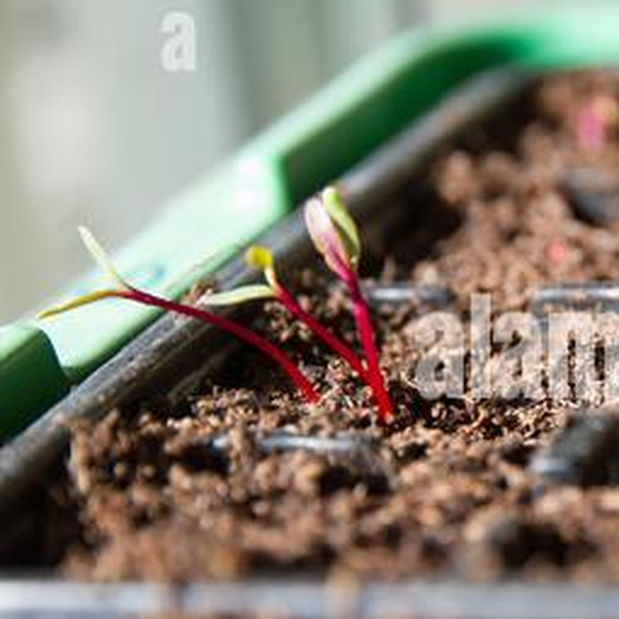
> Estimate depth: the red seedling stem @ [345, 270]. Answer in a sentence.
I'd say 321 mm.
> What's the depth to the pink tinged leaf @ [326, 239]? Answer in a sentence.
I'd estimate 320 mm.
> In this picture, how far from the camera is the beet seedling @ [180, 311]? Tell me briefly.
328 mm from the camera.
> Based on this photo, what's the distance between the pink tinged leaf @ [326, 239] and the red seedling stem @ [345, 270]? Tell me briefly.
About 5 mm.
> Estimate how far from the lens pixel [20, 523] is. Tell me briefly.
Roughly 293 mm from the viewpoint.
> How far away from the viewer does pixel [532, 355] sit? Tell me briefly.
339 mm or so.
